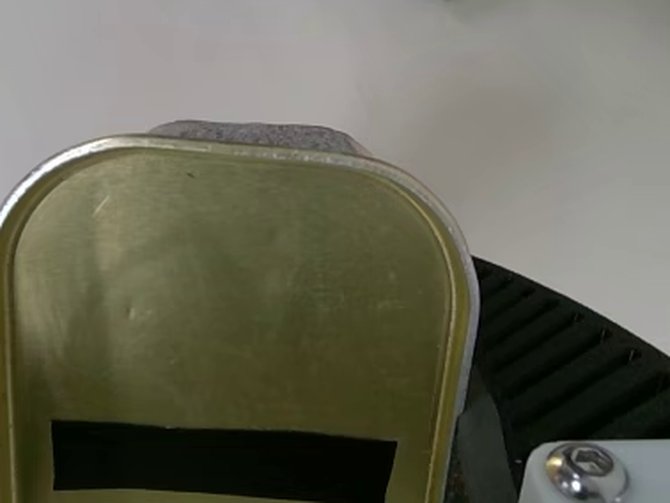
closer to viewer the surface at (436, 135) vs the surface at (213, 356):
the surface at (213, 356)
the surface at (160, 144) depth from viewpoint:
7.5 cm
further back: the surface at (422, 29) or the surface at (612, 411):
the surface at (422, 29)
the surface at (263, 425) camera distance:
8.4 cm
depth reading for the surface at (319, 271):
8.1 cm
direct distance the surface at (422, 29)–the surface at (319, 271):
18.9 cm
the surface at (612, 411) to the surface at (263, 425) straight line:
4.0 cm
